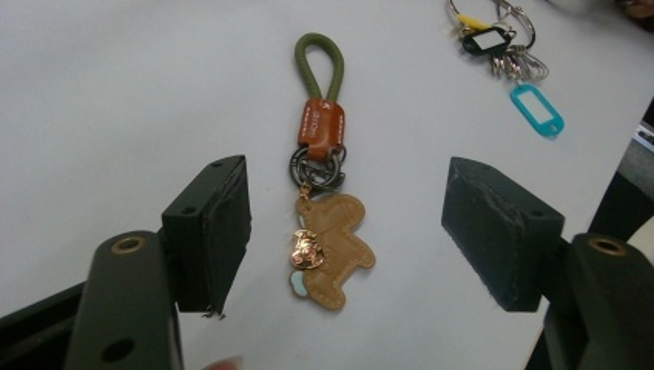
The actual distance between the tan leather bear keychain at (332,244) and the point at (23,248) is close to 131mm.
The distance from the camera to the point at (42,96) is 171mm.
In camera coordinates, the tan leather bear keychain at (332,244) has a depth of 164mm.
